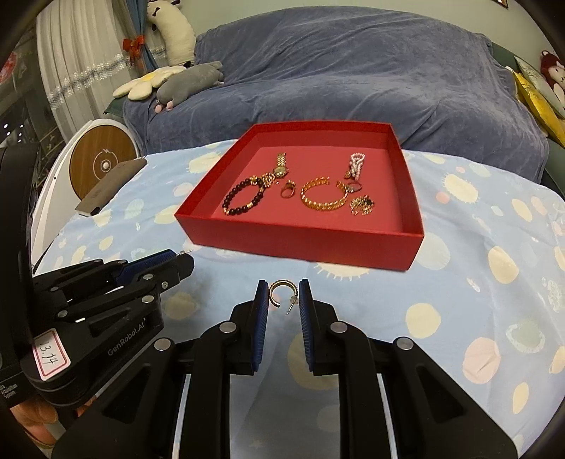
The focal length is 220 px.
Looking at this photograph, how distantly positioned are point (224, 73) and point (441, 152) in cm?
130.8

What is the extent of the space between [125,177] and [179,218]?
36.8 centimetres

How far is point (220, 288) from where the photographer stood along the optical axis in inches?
7.94

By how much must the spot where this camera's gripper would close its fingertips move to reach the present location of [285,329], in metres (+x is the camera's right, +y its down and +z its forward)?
(0.001, 0.046, 0.037)

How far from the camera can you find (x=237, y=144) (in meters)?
0.318

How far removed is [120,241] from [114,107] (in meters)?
1.252

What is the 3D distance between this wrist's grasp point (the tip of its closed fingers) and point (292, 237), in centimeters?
6.4

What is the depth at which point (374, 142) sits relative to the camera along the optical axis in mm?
320

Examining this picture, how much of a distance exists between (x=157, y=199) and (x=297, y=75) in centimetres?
96.3

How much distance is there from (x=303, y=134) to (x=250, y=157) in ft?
0.329

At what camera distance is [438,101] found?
1.829 ft

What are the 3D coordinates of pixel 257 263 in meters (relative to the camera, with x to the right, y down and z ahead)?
(-0.025, 0.035, 0.216)

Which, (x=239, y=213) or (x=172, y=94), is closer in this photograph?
(x=239, y=213)

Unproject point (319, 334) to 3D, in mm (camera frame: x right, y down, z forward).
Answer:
(14, 40, 76)

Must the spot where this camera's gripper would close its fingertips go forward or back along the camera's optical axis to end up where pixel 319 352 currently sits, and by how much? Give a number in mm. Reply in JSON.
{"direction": "back", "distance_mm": 62}

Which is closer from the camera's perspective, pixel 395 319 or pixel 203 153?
pixel 395 319

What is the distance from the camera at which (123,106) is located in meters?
0.874

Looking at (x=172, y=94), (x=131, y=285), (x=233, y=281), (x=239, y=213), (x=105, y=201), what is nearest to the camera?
(x=131, y=285)

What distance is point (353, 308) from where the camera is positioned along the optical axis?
16.8 centimetres

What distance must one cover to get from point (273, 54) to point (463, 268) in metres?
1.291

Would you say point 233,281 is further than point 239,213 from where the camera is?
No

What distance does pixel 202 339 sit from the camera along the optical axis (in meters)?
0.067

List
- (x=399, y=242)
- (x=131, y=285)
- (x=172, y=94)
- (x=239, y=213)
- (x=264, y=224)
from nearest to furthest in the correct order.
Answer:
1. (x=131, y=285)
2. (x=399, y=242)
3. (x=264, y=224)
4. (x=239, y=213)
5. (x=172, y=94)

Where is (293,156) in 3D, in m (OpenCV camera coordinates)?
(0.018, -0.121, 0.347)

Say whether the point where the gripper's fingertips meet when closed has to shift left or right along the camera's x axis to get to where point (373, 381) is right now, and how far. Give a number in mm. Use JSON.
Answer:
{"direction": "right", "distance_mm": 25}

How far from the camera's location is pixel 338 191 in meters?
0.270

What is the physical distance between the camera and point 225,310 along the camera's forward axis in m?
0.184
